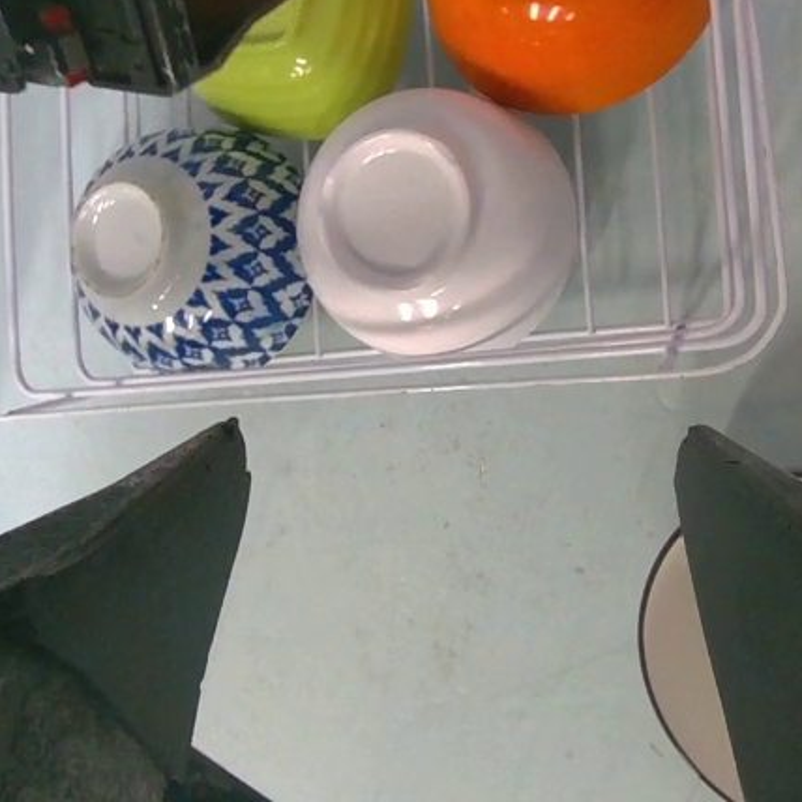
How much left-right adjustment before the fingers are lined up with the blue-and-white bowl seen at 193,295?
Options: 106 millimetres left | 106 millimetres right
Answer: 106 millimetres left
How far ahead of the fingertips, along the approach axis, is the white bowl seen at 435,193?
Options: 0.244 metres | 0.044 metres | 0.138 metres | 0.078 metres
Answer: 0.138 metres
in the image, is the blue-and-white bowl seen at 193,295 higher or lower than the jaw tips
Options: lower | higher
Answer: higher
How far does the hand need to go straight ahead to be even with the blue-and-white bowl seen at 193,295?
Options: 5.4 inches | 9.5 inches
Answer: 5.4 inches
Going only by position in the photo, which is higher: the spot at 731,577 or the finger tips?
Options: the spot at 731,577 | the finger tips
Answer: the finger tips
